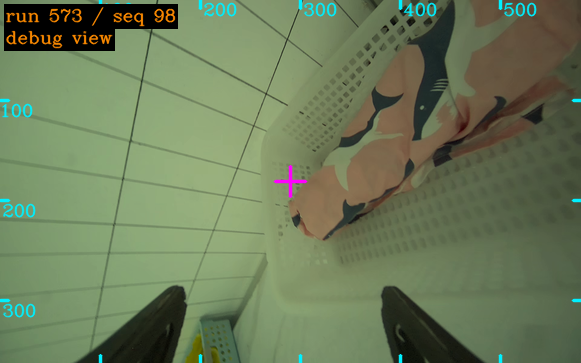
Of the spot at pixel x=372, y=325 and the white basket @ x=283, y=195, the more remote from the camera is the white basket @ x=283, y=195.
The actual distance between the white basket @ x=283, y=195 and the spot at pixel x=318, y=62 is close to 20.7 centimeters.
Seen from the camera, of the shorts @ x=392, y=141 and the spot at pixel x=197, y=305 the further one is the spot at pixel x=197, y=305.
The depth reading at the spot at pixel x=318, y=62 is 32.1 centimeters.
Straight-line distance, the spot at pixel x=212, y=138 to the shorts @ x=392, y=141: 25.2 centimeters.
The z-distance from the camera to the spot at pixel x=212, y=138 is 32.0 centimeters.
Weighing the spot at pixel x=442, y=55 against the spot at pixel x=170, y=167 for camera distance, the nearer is the spot at pixel x=442, y=55.
